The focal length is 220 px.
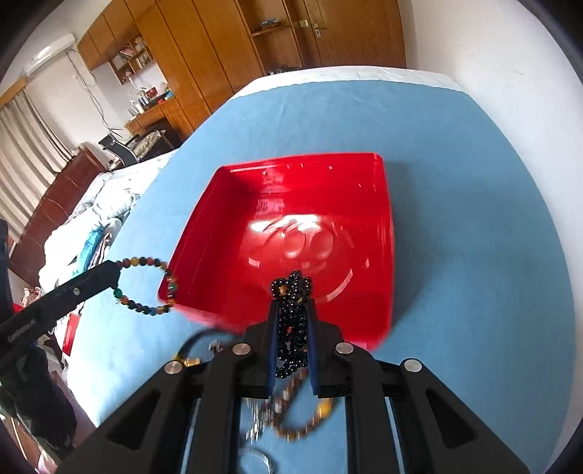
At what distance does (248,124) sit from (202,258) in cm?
45.2

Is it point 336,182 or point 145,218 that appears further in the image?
point 145,218

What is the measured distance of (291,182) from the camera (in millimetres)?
338

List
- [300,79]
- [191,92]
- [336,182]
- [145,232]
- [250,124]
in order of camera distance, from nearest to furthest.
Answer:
[336,182] → [145,232] → [250,124] → [300,79] → [191,92]

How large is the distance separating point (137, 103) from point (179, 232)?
325.6 centimetres

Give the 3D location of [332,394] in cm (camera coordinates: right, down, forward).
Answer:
(1.4, 5.1, 6.5)

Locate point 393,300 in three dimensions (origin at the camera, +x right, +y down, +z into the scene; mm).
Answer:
(115, 59, 228)

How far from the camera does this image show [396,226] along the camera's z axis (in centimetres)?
27.7

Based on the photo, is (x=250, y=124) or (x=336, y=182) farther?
(x=250, y=124)

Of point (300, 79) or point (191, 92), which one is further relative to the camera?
point (191, 92)

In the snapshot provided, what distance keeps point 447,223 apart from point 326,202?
0.603 feet

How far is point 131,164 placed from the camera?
1.819 metres

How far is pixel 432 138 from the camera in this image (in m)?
0.360

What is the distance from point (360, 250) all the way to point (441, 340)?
0.150 meters

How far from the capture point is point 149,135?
1.821 metres

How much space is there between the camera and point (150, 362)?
25.4cm

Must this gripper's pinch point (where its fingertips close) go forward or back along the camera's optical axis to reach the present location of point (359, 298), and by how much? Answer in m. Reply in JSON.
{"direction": "forward", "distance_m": 0.112}

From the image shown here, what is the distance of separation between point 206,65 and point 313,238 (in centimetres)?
228.9

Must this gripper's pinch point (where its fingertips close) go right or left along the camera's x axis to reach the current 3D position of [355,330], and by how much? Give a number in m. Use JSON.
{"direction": "right", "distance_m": 0.069}

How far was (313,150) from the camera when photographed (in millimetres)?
411

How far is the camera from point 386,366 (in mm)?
69

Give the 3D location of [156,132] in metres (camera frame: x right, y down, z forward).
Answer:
(-1.452, -1.239, 1.851)

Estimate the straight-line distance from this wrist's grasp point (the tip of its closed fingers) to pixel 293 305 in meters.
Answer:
0.015

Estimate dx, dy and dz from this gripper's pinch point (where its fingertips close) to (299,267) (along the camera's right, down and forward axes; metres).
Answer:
(0.009, -0.012, 0.154)

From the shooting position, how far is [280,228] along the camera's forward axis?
0.326m

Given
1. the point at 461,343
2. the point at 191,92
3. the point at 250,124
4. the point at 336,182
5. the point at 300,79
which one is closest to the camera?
the point at 461,343

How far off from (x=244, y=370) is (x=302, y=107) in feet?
2.148
